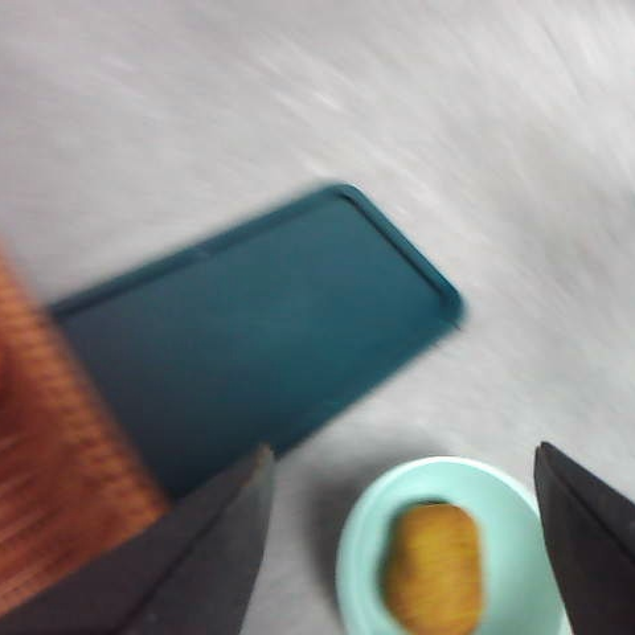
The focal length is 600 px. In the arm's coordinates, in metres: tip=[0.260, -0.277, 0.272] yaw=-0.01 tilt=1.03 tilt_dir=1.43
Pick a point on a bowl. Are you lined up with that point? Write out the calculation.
Bowl: at (519, 582)
Where the gripper would land if lowered vertically: below the picture
Offset right in the picture ≈ 0.113 m
Offset up in the picture ≈ 0.039 m
Picture right, in the arm's axes = (cos(yaw), sin(yaw)) = (cos(-0.01), sin(-0.01)) = (1.000, -0.010)
Picture up, in the arm's axes = (-sin(yaw), cos(yaw)) = (0.010, 1.000)
Move = offset right · picture right + offset up · picture up = 0.113 · (1.000, -0.010) + 0.039 · (0.010, 1.000) = (0.113, 0.038) m
New position = tip + move = (0.260, -0.277) + (0.113, 0.038) = (0.373, -0.239) m
Distance to move = √(0.113² + 0.038²) = 0.119 m
Lined up (within 0.02 m)? 0.119 ≥ 0.02, so no
